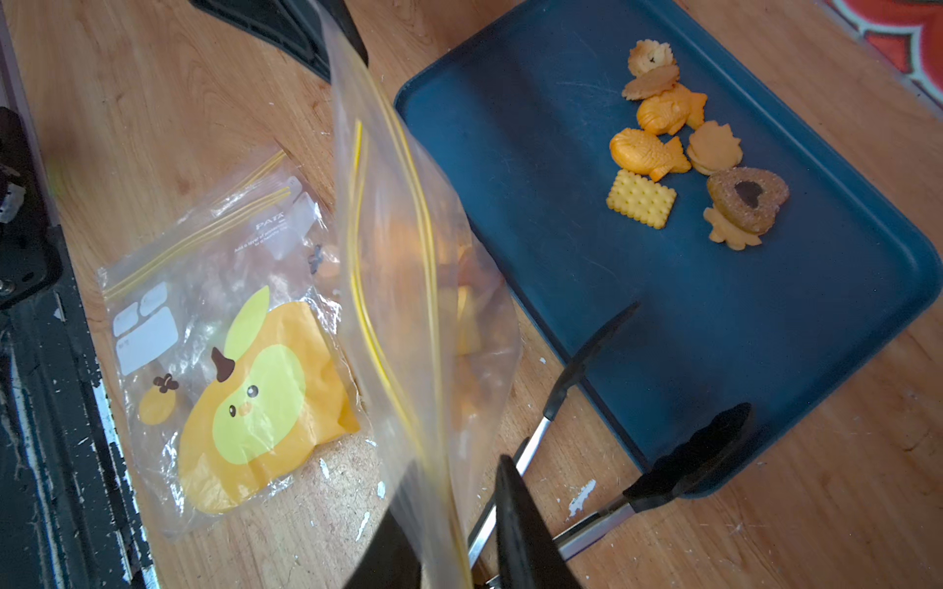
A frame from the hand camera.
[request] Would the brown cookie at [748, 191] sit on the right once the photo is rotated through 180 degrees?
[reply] no
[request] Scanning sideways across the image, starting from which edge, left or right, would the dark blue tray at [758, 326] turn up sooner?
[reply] right
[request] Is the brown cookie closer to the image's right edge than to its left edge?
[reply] yes
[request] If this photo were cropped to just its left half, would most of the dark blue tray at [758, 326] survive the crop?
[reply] no
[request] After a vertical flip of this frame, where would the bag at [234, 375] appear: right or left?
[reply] left
